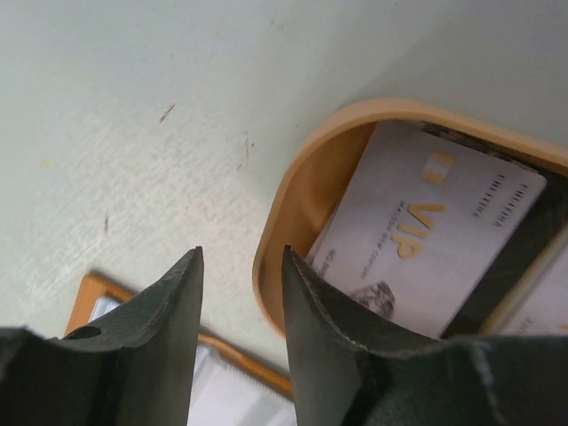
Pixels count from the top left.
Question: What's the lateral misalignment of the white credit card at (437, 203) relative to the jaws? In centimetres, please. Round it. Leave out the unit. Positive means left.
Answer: -7

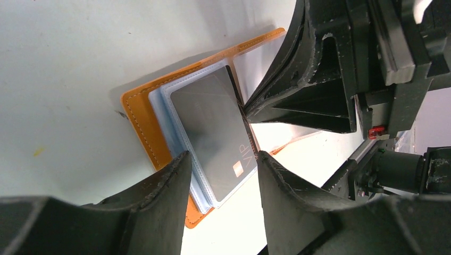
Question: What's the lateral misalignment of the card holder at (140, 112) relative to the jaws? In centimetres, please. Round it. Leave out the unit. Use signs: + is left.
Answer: 5

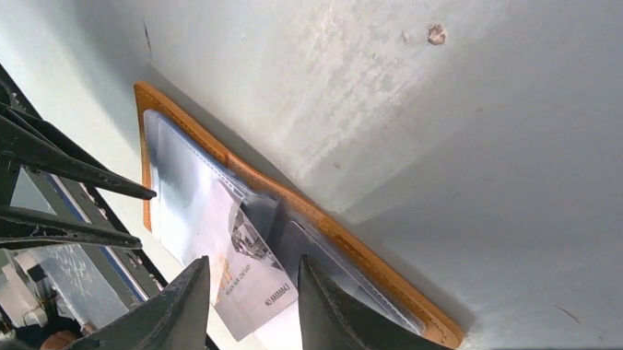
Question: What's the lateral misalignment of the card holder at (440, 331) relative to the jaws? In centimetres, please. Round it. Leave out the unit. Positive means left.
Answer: -6

